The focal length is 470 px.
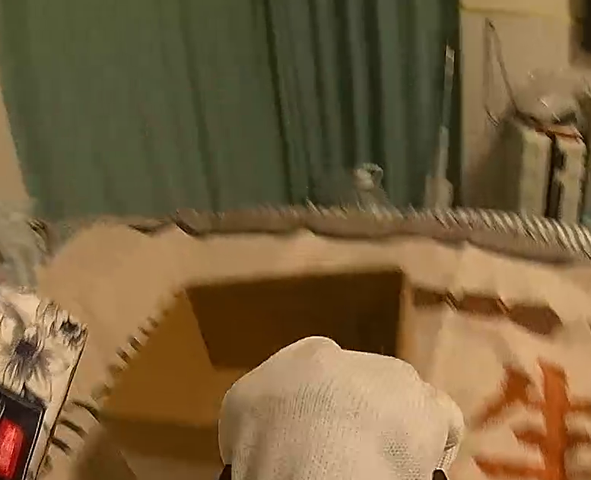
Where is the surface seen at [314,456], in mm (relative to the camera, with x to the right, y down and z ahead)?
(4, 47, 94)

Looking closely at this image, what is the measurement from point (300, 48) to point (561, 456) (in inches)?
87.47

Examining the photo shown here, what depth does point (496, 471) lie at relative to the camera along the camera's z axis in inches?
12.41

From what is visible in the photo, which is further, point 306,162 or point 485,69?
point 306,162

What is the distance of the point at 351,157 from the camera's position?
239.5 centimetres

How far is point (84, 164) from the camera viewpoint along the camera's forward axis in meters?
1.221

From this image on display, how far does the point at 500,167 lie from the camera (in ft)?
6.793

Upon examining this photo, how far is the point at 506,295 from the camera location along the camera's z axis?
52.2cm

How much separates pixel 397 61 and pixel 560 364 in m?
1.993

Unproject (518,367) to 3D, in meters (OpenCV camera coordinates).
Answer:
(0.221, 0.118, 0.415)

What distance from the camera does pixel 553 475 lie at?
0.309 meters

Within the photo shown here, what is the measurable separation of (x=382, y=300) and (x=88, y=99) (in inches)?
44.50

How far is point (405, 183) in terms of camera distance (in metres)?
2.342

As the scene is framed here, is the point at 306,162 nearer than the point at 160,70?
No

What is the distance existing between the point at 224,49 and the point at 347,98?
0.694 m

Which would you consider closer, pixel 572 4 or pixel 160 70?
pixel 160 70

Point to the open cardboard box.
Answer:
(289, 335)

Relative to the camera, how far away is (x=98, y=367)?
50.8cm
